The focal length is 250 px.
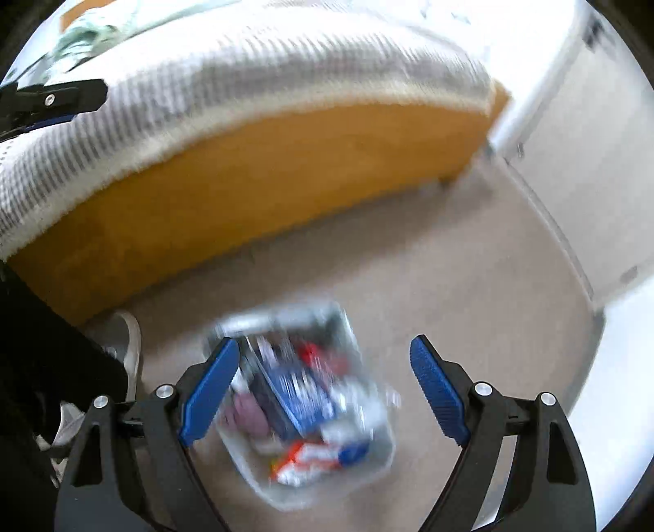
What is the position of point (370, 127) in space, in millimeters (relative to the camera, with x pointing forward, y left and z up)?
(366, -75, 239)

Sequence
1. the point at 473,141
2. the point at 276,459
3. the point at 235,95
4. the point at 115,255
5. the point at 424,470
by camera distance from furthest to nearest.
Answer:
1. the point at 473,141
2. the point at 424,470
3. the point at 115,255
4. the point at 276,459
5. the point at 235,95

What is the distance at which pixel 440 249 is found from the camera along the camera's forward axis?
64.7 cm

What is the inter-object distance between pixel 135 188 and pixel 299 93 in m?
0.24

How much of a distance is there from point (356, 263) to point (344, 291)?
80mm

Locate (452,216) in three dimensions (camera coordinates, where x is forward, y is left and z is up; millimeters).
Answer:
(714, -402, 174)

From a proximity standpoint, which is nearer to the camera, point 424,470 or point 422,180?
point 424,470

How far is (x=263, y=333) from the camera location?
0.33 meters

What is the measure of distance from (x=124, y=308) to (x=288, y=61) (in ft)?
1.95

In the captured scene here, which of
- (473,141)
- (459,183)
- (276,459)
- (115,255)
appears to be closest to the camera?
(276,459)

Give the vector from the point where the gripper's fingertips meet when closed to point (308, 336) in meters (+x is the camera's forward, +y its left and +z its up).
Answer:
(0.227, 0.025, -0.058)

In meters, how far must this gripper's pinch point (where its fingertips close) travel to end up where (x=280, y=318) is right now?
0.21

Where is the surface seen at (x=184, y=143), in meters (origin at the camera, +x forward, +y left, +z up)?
(0.226, 0.160, 0.146)

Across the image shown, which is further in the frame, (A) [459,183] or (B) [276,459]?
(A) [459,183]

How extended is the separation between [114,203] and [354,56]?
0.37m

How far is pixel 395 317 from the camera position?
548 millimetres

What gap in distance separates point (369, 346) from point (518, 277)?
57.4 cm

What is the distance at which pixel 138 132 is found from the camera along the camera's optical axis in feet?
0.61

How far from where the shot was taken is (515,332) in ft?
1.84

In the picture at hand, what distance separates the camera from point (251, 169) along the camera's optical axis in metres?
0.34

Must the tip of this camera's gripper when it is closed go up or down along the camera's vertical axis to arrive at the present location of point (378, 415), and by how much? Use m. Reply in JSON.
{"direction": "down", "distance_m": 0.156}

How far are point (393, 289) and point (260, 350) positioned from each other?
376 mm

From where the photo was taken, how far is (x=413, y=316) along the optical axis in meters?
0.55

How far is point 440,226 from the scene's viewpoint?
68.6 centimetres

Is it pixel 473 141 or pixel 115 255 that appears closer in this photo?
pixel 115 255

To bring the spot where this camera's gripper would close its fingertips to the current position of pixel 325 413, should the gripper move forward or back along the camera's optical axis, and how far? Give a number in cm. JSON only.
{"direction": "forward", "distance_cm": 13.5}

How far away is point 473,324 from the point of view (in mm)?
560
